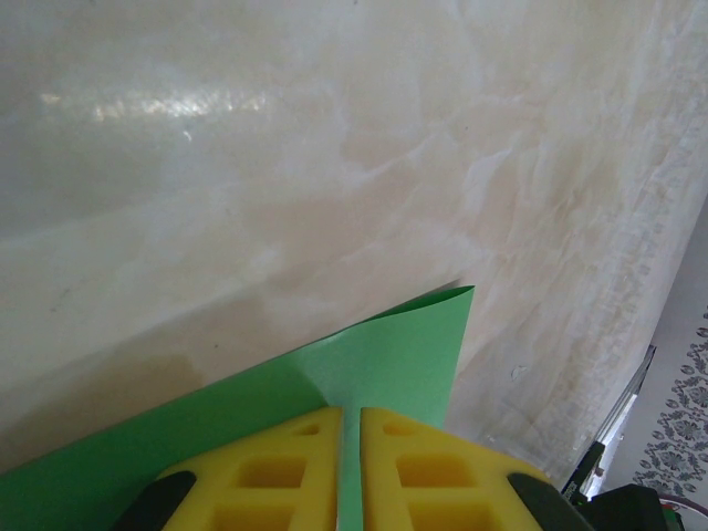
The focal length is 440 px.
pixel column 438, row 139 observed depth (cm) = 9
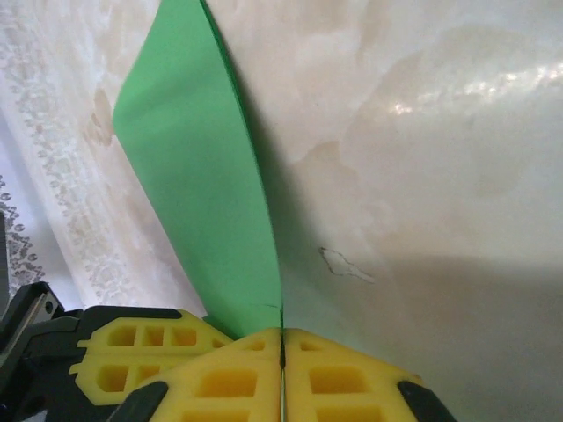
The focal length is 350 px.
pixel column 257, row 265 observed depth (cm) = 11
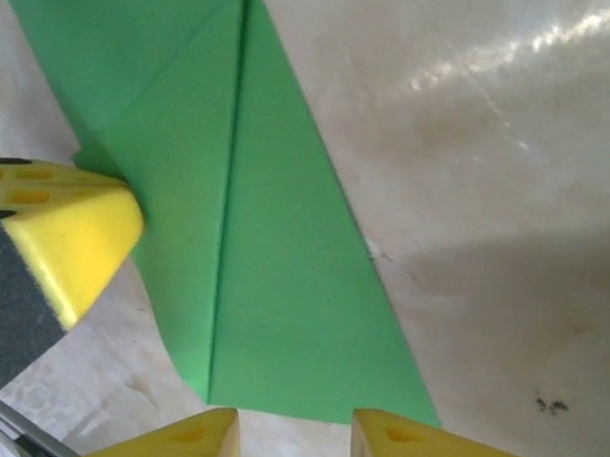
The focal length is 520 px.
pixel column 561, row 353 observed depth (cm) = 8
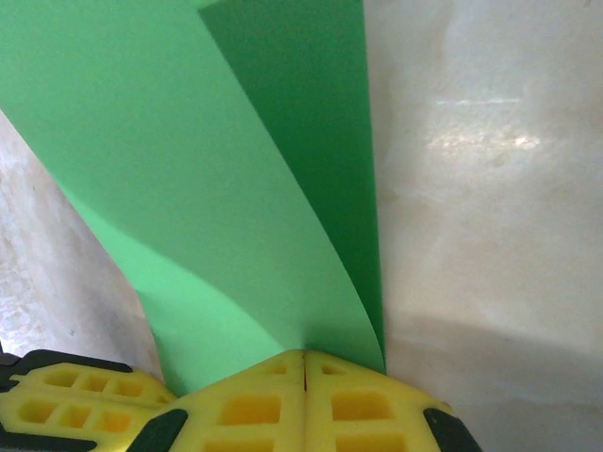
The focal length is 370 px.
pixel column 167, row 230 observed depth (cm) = 11
